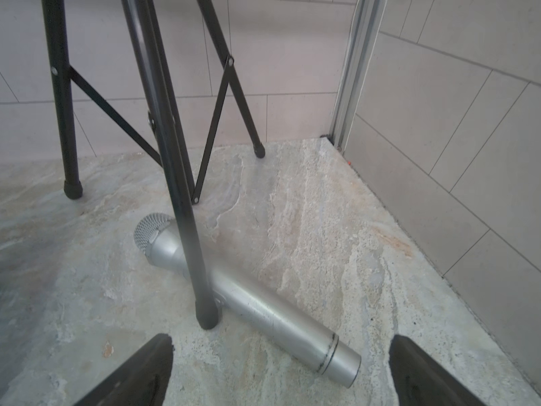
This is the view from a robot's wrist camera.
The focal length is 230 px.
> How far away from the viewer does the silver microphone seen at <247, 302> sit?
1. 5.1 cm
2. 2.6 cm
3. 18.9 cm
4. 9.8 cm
3. 18.9 cm
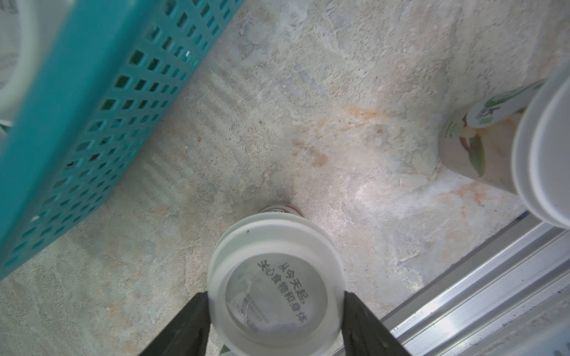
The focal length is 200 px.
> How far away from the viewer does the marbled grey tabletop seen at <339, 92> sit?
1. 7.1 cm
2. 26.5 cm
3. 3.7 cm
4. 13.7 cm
4. 13.7 cm
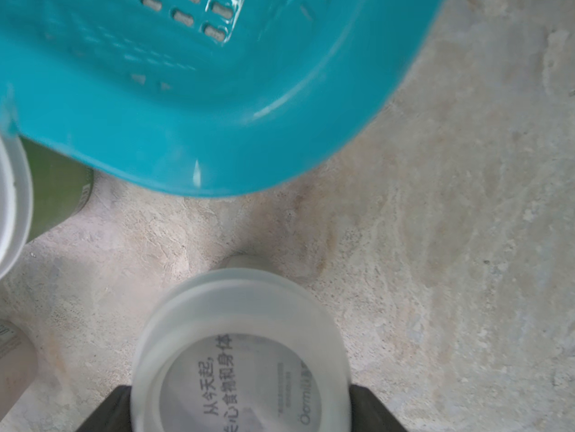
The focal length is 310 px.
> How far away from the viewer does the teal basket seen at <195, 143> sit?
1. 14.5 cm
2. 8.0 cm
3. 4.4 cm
3. 4.4 cm
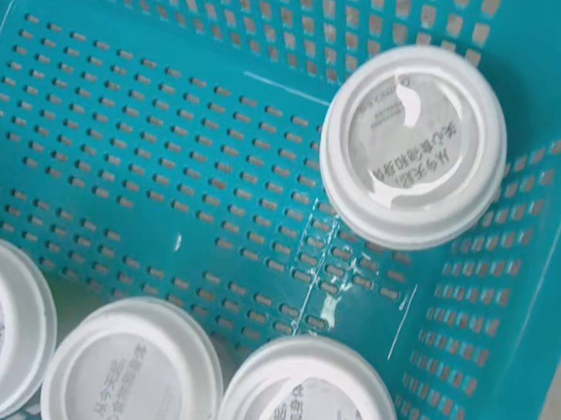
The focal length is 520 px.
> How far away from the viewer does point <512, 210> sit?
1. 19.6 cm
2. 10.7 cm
1. 19.6 cm
